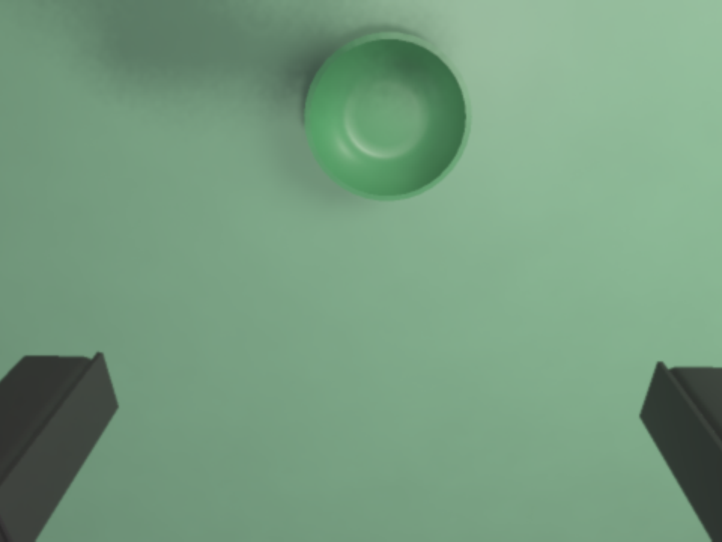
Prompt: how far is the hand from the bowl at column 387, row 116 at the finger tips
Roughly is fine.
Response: 22 cm

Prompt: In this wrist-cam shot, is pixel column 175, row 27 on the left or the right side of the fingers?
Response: left

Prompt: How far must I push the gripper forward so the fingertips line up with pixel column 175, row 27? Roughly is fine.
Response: 22 cm

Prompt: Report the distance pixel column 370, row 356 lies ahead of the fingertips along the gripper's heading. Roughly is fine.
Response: 23 cm

